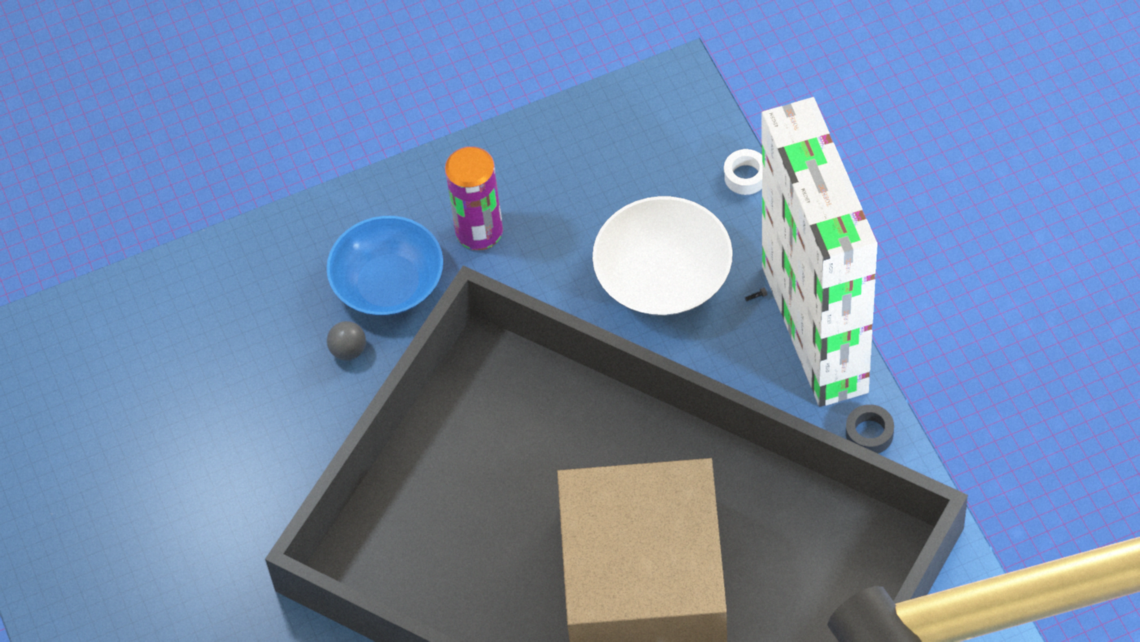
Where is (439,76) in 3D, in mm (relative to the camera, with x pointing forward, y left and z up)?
(4570, 197, 369)

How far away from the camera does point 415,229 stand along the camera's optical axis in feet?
10.990

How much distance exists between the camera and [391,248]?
3366mm

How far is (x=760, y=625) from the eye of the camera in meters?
3.107

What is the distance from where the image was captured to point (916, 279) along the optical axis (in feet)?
14.225

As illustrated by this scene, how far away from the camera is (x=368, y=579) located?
3159mm

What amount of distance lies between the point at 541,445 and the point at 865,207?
4.249 ft

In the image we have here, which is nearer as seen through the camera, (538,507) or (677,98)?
(538,507)

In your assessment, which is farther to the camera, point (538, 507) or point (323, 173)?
point (323, 173)

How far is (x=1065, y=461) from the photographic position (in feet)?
13.682

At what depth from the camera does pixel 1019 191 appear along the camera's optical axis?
14.447 ft

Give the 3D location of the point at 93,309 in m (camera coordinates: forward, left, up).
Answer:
(3.355, 0.528, 0.013)

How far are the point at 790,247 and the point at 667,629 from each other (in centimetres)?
41.8

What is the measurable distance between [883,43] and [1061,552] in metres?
0.882

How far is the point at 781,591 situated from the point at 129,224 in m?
1.647

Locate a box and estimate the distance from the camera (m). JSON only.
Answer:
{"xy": [642, 553], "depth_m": 3.058}

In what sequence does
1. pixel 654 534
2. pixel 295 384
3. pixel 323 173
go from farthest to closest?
pixel 323 173 > pixel 295 384 > pixel 654 534

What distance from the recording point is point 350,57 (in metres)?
4.597
